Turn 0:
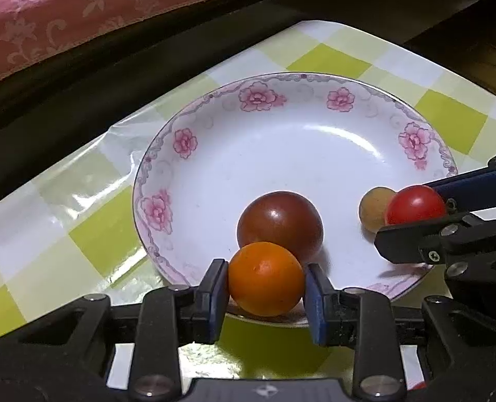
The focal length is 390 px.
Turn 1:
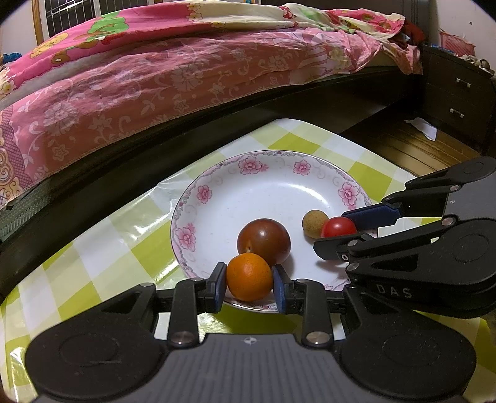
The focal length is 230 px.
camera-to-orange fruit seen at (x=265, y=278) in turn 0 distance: 138 millimetres.
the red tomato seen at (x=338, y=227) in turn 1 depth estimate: 168 millimetres.
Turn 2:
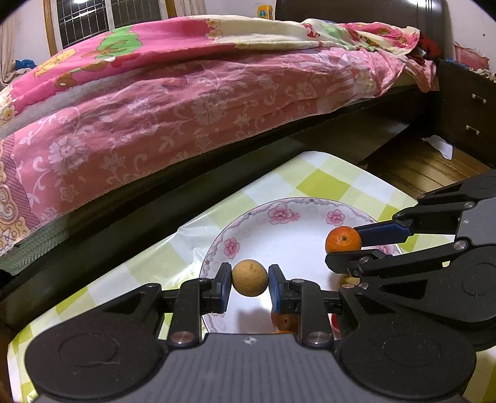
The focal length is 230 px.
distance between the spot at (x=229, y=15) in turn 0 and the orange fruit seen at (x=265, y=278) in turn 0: 255 millimetres.
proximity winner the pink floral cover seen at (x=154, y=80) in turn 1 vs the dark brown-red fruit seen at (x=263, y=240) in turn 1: The dark brown-red fruit.
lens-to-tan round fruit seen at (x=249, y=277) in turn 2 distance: 138 millimetres.
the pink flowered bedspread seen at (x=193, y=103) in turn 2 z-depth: 222 millimetres.
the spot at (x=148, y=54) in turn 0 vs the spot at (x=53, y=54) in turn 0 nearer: The spot at (x=53, y=54) in turn 0.
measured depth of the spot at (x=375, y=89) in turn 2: 400 millimetres.
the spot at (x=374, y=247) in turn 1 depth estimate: 110 millimetres.
